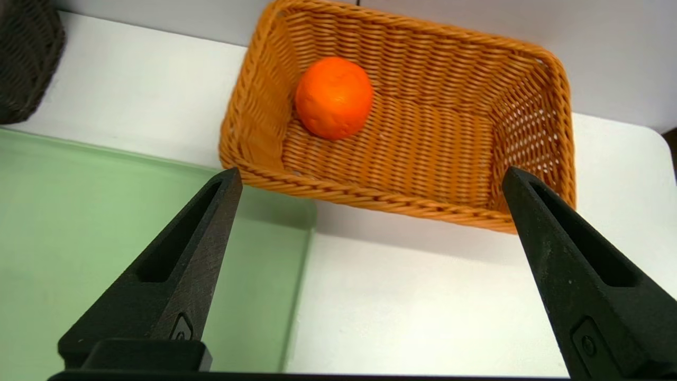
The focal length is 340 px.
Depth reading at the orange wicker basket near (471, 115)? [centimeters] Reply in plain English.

I'd estimate 38.7cm.

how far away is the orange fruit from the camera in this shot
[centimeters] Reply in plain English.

Depth: 30.1cm.

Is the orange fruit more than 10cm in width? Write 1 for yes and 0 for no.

0

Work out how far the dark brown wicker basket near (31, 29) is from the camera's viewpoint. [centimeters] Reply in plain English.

Estimated at 32.3cm.

